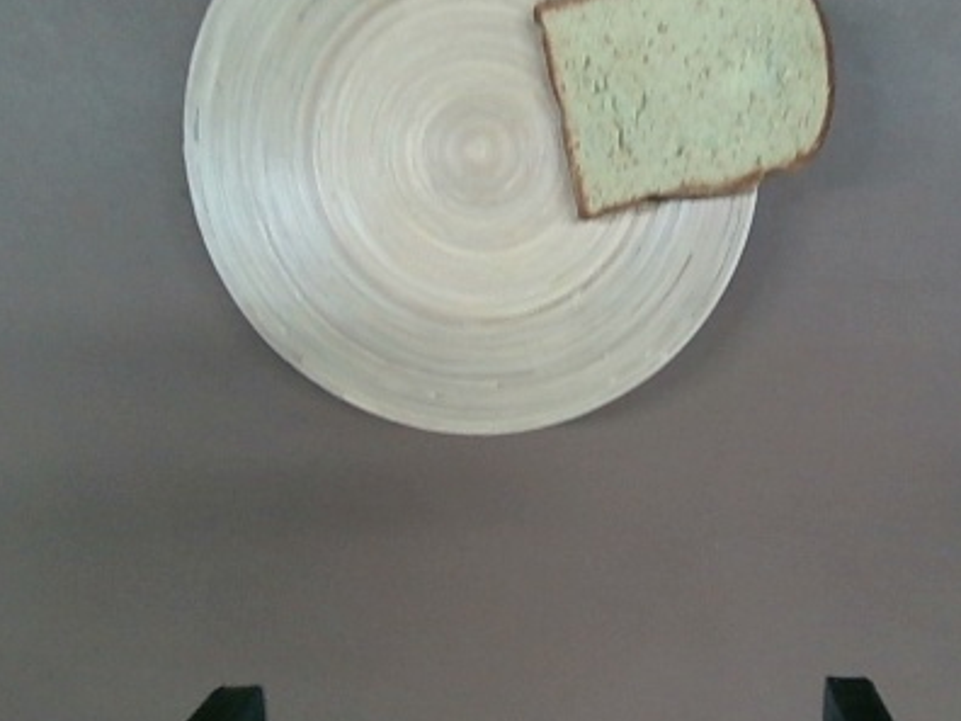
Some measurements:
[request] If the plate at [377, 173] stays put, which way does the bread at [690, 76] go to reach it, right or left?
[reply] Left.
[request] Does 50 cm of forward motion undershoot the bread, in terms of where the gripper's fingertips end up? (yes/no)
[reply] No.
